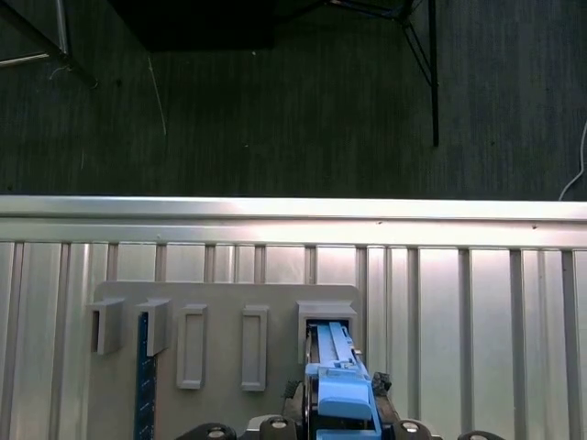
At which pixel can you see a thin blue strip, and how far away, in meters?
[142, 376], 0.252 meters

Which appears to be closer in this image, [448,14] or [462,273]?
[462,273]

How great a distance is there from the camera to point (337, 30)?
1081mm

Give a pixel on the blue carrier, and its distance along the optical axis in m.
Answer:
[345, 399], 0.108 m

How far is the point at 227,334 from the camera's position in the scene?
268 millimetres

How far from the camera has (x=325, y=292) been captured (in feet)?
0.895

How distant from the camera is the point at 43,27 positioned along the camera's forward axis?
1130 mm

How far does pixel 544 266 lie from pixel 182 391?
294 millimetres

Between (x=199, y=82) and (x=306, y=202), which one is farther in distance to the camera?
(x=199, y=82)

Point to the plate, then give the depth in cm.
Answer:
(220, 347), 26.8 cm

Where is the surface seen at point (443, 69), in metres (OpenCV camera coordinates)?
(0.447, -0.461, 1.072)

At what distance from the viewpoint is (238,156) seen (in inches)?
42.18

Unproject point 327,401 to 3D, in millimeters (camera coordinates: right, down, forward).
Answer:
(10, 52, 107)

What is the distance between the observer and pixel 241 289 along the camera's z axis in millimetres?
272

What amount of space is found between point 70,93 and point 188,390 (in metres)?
1.150

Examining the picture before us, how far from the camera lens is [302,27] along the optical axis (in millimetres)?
1085

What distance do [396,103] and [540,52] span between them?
1.537 feet

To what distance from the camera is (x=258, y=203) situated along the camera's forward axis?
0.282 m

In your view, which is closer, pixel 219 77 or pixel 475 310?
pixel 475 310

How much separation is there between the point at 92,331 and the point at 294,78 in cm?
98.1
